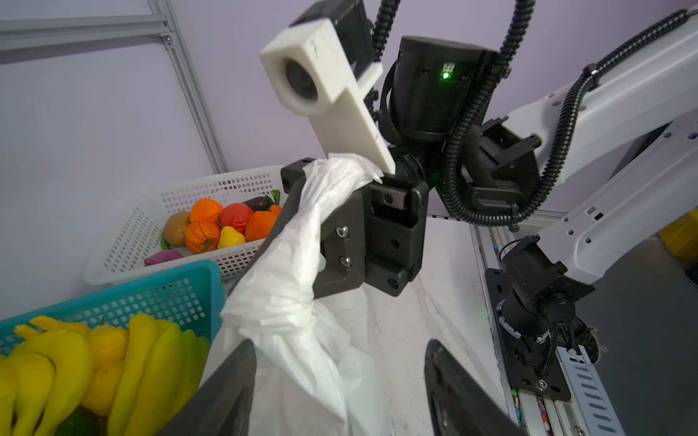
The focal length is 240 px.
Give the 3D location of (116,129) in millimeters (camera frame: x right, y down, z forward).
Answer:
(-458, -163, 497)

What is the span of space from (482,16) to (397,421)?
61.4 centimetres

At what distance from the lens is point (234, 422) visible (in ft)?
0.26

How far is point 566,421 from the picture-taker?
0.31 metres

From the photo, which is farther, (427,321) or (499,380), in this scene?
(427,321)

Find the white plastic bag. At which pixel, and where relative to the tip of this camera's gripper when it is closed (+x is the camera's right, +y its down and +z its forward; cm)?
(295, 340), offset (-1.8, -0.5, 0.1)

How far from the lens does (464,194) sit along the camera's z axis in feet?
0.65

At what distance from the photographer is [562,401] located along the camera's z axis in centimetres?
32.3

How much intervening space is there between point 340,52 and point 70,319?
489mm

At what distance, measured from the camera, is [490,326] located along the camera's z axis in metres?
0.41

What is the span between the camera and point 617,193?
0.837ft

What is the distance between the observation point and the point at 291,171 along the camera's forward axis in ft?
0.56

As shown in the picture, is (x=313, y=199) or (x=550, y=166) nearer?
(x=313, y=199)

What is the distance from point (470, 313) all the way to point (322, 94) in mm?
440

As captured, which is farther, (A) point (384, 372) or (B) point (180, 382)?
(A) point (384, 372)

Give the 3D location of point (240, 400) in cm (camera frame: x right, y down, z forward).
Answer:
(-3.4, 5.8, 8.1)

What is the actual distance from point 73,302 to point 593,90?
621 millimetres

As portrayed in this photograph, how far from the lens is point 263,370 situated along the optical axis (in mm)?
99
